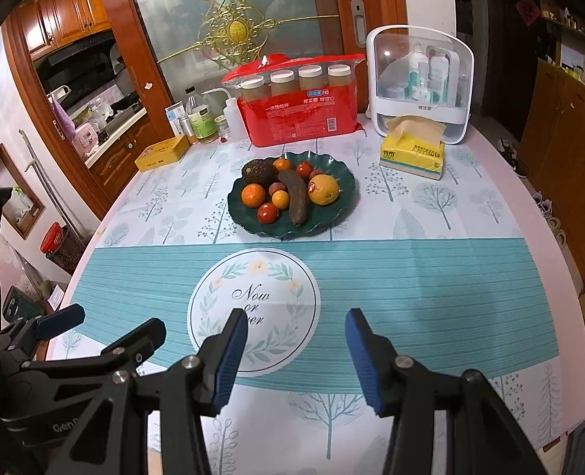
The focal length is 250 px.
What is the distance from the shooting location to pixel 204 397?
61 mm

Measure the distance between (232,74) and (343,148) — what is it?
32.3 cm

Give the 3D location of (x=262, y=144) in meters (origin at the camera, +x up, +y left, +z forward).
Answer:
(0.245, 0.078, 0.618)

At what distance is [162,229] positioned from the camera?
491 mm

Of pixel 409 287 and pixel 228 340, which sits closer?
pixel 228 340

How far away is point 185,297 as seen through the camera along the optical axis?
0.37 meters

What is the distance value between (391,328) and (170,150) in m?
0.74

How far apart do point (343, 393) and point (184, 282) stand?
11.90 inches

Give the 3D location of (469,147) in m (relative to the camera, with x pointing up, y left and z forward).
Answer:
(0.247, -0.468, 0.502)

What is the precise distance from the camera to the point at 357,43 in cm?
53.2

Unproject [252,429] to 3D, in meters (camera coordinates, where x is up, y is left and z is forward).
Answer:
(-0.229, 0.049, 0.229)

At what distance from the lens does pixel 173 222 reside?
49.7 centimetres

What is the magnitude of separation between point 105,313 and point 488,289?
0.68m

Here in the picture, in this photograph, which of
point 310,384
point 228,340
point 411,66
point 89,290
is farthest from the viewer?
point 411,66

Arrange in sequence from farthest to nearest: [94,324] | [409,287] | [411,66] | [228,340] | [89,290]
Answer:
[411,66] > [89,290] > [94,324] > [409,287] > [228,340]

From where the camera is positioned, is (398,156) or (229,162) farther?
(229,162)

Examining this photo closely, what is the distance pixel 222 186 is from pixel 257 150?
15.5 cm

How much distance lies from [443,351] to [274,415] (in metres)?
0.22

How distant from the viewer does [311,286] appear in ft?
1.13

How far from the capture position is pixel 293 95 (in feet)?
1.65

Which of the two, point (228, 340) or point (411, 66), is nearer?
point (228, 340)

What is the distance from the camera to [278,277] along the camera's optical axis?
1.194ft

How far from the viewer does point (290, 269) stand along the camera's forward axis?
36.8cm
